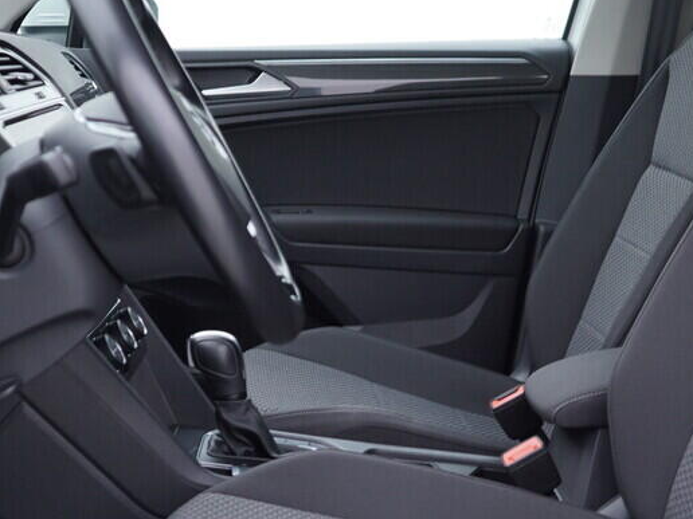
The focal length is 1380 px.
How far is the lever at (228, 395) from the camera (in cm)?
147.7
